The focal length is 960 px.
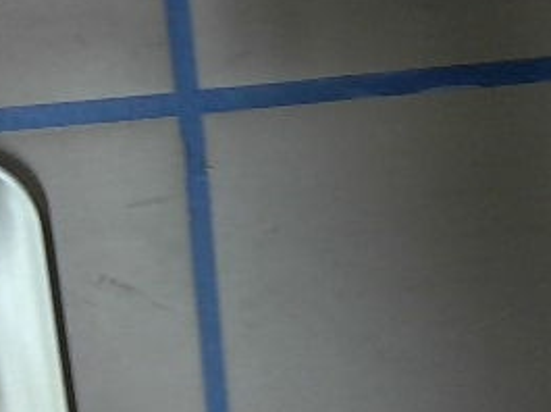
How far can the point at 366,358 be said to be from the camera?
0.427 meters

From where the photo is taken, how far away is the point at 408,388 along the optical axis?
0.432 meters

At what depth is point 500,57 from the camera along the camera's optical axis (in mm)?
390

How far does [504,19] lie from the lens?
0.385 m

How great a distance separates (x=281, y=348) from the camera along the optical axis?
42.5 cm

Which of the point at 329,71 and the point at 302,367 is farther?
the point at 302,367

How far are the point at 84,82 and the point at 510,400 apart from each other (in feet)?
0.767

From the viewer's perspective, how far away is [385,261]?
414mm

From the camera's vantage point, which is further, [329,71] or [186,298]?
[186,298]

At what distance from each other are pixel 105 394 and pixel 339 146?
152 mm

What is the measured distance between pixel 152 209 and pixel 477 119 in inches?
5.50

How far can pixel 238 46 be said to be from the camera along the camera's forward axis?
38.5 cm

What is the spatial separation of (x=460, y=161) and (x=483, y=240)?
37 mm

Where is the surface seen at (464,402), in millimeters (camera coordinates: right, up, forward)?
(85, -88, 435)

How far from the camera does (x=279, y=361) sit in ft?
1.398

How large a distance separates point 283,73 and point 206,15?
1.52 inches

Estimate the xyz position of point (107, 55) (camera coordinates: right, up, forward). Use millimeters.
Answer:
(-67, 60, 384)

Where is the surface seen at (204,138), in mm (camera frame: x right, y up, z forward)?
(-29, 28, 396)

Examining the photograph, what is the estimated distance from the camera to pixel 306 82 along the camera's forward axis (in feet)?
1.281

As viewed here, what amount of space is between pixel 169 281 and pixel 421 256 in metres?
0.108

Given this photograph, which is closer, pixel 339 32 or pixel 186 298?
pixel 339 32
